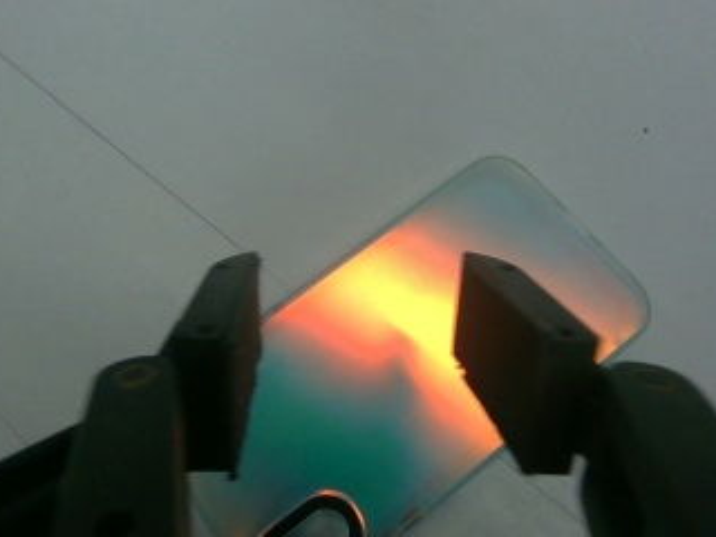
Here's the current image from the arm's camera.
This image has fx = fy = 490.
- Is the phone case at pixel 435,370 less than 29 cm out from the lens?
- yes
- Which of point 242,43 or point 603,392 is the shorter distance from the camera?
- Of point 242,43 and point 603,392, nearest the camera position is point 603,392.
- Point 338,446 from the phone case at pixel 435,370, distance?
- The distance separating point 338,446 and the phone case at pixel 435,370 is roughly 3.9 cm.
